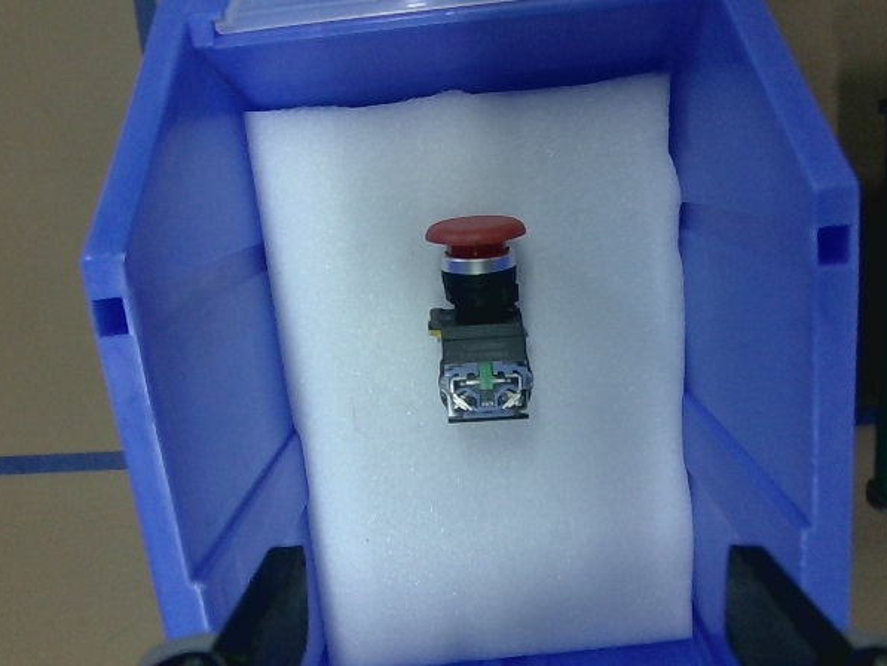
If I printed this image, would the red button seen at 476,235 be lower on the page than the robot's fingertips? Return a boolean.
false

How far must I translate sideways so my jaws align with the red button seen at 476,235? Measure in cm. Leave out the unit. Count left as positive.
1.1

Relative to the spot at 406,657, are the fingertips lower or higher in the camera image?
higher

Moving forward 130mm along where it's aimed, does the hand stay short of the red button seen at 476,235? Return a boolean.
false

